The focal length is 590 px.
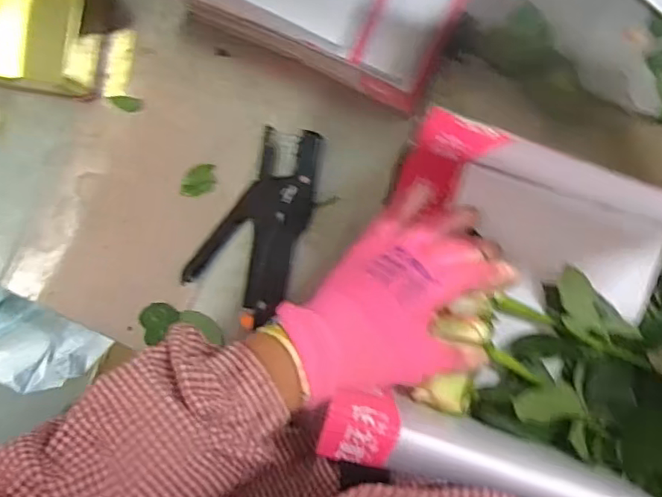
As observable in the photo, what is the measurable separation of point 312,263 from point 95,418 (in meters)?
0.255

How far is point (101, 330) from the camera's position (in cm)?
54.6

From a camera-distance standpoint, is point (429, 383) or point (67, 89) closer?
point (429, 383)

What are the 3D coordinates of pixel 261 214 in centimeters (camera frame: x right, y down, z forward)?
(-6.0, -2.9, 50.7)

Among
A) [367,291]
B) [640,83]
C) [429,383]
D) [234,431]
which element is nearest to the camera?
[234,431]

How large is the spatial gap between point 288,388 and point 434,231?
0.156 m

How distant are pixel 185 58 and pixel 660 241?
43.0cm

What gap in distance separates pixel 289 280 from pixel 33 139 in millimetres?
279

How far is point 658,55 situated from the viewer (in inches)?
19.81

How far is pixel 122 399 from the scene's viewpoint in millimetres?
322

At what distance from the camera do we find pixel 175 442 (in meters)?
0.312

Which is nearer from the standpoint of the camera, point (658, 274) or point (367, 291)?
point (367, 291)

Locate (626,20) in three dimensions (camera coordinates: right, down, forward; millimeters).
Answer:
(252, -194, 505)

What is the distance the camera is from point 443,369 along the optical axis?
1.296 feet

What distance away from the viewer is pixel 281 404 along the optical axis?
1.159 ft

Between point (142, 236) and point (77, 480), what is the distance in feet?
0.952

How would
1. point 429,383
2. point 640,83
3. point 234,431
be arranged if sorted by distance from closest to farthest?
point 234,431 → point 429,383 → point 640,83

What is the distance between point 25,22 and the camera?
0.577 metres

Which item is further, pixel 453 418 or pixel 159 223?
pixel 159 223

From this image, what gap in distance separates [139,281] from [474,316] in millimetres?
311

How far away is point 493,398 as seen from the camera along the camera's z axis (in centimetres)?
39.9

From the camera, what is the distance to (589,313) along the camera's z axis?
0.435 meters

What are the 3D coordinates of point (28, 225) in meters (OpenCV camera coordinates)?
(-0.287, -0.022, 0.564)
